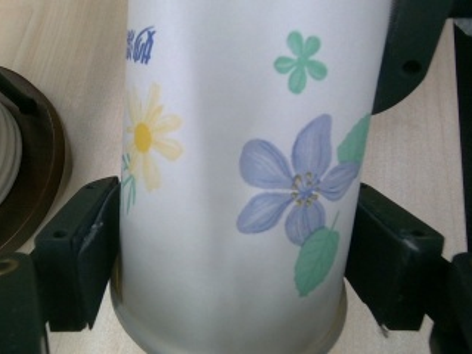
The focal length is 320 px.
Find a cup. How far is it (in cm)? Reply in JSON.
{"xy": [252, 71], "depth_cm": 4.6}
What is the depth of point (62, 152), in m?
0.15
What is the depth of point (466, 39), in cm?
19.6
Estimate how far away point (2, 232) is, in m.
0.14
